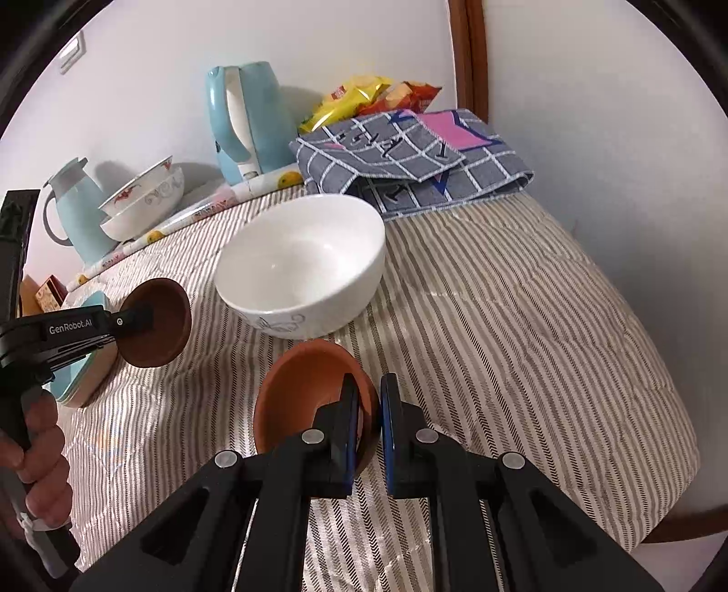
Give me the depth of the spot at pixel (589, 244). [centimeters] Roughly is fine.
33 cm
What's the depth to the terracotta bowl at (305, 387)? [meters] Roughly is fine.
0.13 m
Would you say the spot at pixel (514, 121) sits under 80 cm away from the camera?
Yes
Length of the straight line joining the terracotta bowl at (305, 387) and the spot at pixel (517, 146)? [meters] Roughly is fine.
0.55 m
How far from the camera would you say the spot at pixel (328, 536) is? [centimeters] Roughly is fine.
12 cm
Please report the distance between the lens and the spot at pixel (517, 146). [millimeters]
417 mm
